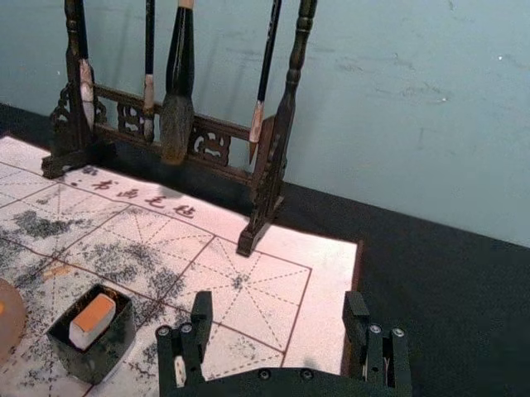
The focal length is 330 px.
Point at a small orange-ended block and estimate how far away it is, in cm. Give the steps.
Pixel: (93, 321)
Edge pixels: (81, 310), (103, 332)
Size in the image = sqrt((103 - 81)**2 + (332 - 310)**2) = 31 px
Physical size ~ 1.7 cm
Depth = focal length * physical size / size in the image = 330 * 1.7 / 31 = 18.1 cm
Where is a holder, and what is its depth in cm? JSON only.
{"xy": [98, 351], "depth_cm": 17.6}
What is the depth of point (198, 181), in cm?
41.9
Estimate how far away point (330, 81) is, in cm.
39.5
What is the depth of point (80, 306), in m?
0.188
